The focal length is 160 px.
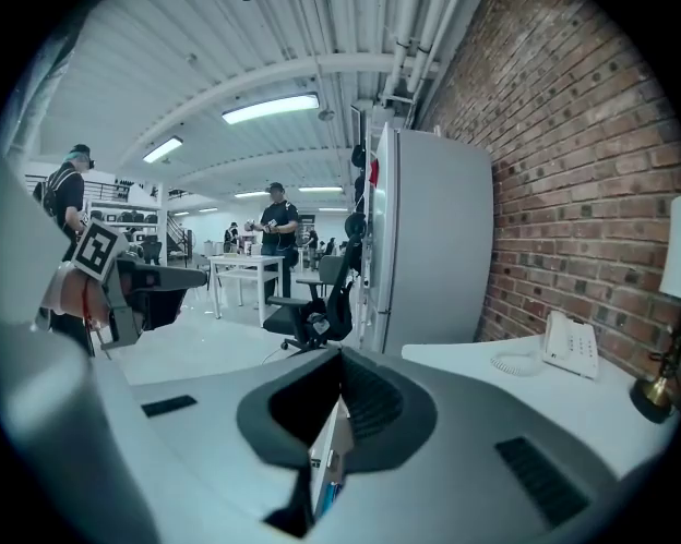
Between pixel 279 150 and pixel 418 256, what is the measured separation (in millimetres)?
3514

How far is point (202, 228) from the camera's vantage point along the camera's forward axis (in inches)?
159.39

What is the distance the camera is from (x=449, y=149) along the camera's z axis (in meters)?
0.545

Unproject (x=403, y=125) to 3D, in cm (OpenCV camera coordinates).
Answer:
(77.3, -179.3, 153.5)

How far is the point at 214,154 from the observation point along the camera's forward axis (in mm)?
2442

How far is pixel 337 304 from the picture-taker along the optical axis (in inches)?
38.59

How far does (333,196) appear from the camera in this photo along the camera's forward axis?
3.791 meters

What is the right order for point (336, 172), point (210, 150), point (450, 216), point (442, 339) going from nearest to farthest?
1. point (450, 216)
2. point (442, 339)
3. point (210, 150)
4. point (336, 172)

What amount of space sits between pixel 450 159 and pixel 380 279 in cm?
62.1

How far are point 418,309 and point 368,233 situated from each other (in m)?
0.651

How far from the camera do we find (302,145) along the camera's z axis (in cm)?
260.4

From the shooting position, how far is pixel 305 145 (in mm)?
2603

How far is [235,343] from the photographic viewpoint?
1333 mm

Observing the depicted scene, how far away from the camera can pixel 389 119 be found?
148.0cm

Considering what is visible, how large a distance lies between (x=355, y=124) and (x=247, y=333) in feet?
9.363

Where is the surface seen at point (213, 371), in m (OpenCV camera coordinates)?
(-0.956, 0.754, 0.947)

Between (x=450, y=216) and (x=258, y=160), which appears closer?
(x=450, y=216)

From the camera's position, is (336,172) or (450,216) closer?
(450,216)

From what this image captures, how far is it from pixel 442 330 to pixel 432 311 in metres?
0.123

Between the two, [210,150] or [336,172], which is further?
[336,172]

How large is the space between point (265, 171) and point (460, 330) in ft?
14.321

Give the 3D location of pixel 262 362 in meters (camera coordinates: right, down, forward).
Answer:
(-0.622, 0.727, 1.150)

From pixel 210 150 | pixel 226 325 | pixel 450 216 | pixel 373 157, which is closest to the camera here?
pixel 450 216
